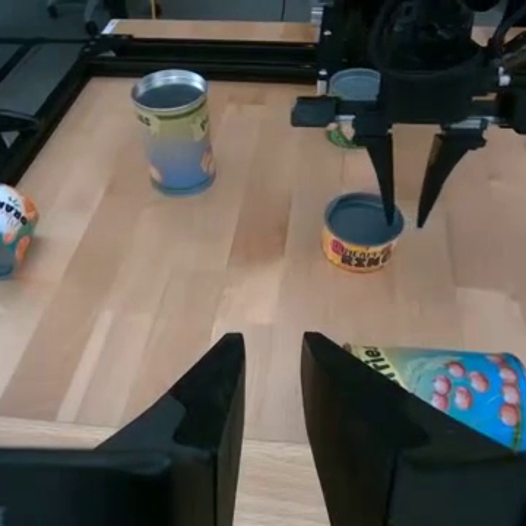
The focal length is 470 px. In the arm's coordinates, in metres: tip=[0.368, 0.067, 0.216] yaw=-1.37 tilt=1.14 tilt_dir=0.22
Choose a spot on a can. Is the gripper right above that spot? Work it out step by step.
Can: pixel (168, 94)
Spot straight below the gripper: below the picture
Offset right in the picture ~ -0.069 m
Offset up in the picture ~ 0.352 m
Picture right, in the arm's axes = (cos(yaw), sin(yaw)) = (cos(-1.37), sin(-1.37)) = (0.199, -0.980)
Picture up, in the arm's axes = (-sin(yaw), cos(yaw)) = (0.980, 0.199)
Move = offset right * picture right + offset up * picture up = -0.069 * (0.199, -0.980) + 0.352 * (0.980, 0.199) = (0.331, 0.138) m
Goal = tip + move = (0.368, 0.067) + (0.331, 0.138) = (0.699, 0.205) m
Distance to move = sqrt(0.331**2 + 0.138**2) = 0.359 m
Lined up (within 0.02 m)? 0.359 >= 0.02, so no
